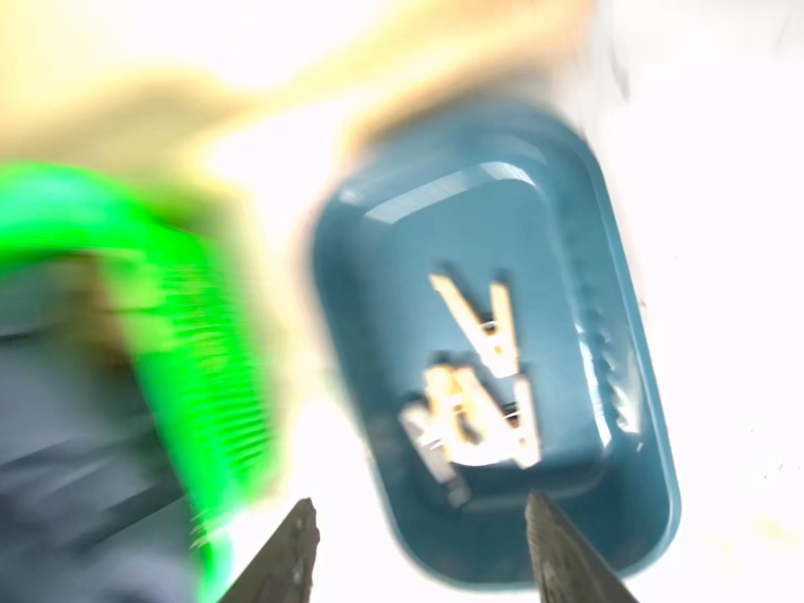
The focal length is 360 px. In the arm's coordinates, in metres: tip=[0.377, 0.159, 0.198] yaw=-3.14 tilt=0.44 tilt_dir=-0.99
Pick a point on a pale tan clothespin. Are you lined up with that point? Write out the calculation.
Pale tan clothespin: at (495, 347)
Where the gripper would land: (476, 357)
Error right in the picture ≈ 0.013 m
Error up in the picture ≈ 0.008 m
Picture right, in the arm's axes = (cos(yaw), sin(yaw)) = (cos(-3.14), sin(-3.14)) = (-1.000, -0.002)
Picture up, in the arm's axes = (-sin(yaw), cos(yaw)) = (0.002, -1.000)
Move = error right * picture right + error up * picture up = 0.013 * (-1.000, -0.002) + 0.008 * (0.002, -1.000) = (-0.013, -0.008) m
New position = tip + move = (0.377, 0.159) + (-0.013, -0.008) = (0.364, 0.151) m
Distance to move = sqrt((-0.013)^2 + (-0.008)^2) = 0.015 m
Lined up (within 0.02 m)? 0.015 < 0.02, so yes
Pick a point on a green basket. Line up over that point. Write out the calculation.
Green basket: at (29, 213)
Where the gripper would land: (476, 357)
Error right in the picture ≈ -0.294 m
Error up in the picture ≈ 0.094 m
Picture right, in the arm's axes = (cos(yaw), sin(yaw)) = (cos(-3.14), sin(-3.14)) = (-1.000, -0.002)
Picture up, in the arm's axes = (-sin(yaw), cos(yaw)) = (0.002, -1.000)
Move = error right * picture right + error up * picture up = -0.294 * (-1.000, -0.002) + 0.094 * (0.002, -1.000) = (0.294, -0.093) m
New position = tip + move = (0.377, 0.159) + (0.294, -0.093) = (0.671, 0.066) m
Distance to move = sqrt(0.294^2 + (-0.093)^2) = 0.308 m
Lined up to begin with (within 0.02 m)? 0.308 >= 0.02, so no
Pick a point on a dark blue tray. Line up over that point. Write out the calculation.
Dark blue tray: at (478, 197)
Where the gripper would land: (476, 357)
Error right in the picture ≈ -0.001 m
Error up in the picture ≈ 0.107 m
Picture right, in the arm's axes = (cos(yaw), sin(yaw)) = (cos(-3.14), sin(-3.14)) = (-1.000, -0.002)
Picture up, in the arm's axes = (-sin(yaw), cos(yaw)) = (0.002, -1.000)
Move = error right * picture right + error up * picture up = -0.001 * (-1.000, -0.002) + 0.107 * (0.002, -1.000) = (0.001, -0.107) m
New position = tip + move = (0.377, 0.159) + (0.001, -0.107) = (0.378, 0.052) m
Distance to move = sqrt(0.001^2 + (-0.107)^2) = 0.107 m
Lined up to begin with (within 0.02 m)? 0.107 >= 0.02, so no
